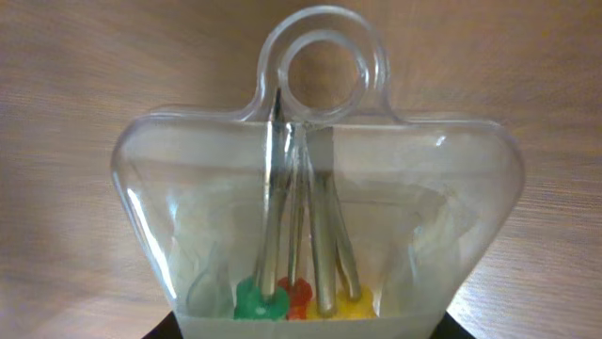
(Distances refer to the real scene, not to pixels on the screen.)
Question: How far off is the point at (546,38) from the point at (265,101)?
Answer: Looks like 4.6 inches.

Question: Is the point at (318,82) farther from the camera than the point at (487,323), or is it the other way around?
Answer: It would be the point at (487,323).

Question: How far away from the viewer does the point at (546,38) sit?
Answer: That's 4.7 inches.

Question: The point at (543,153) is how far from the camera?
Answer: Approximately 5.2 inches.

Question: Please determine how far apart the point at (142,313) and the point at (487,323) are.
Answer: About 8.0 inches apart.

Question: What distance separates the point at (555,45) from the camera?
Answer: It's roughly 4.7 inches from the lens.

Question: Straight-line distance, the point at (543,153) to the point at (318,82)?
Answer: Straight line: 4.1 inches.

